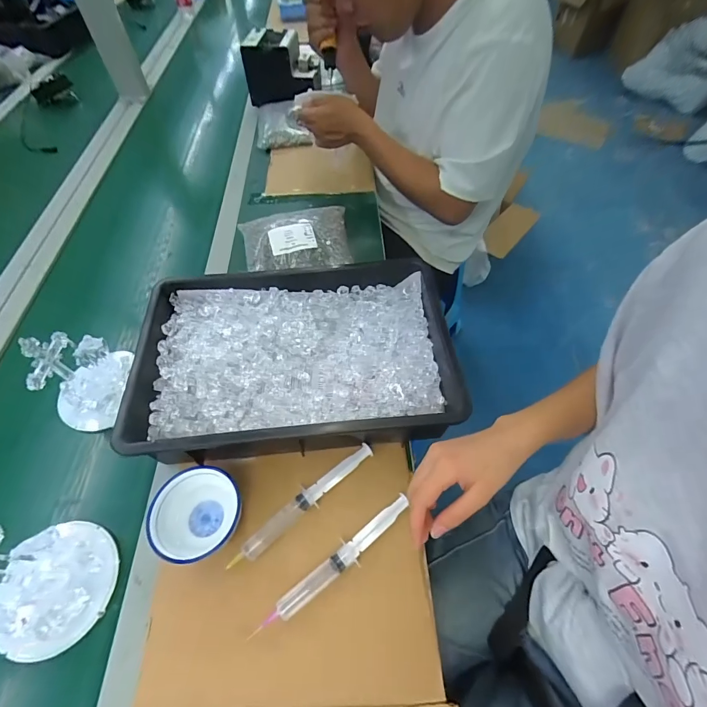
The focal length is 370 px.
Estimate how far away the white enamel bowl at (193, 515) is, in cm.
43.4
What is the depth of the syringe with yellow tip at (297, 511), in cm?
45.4
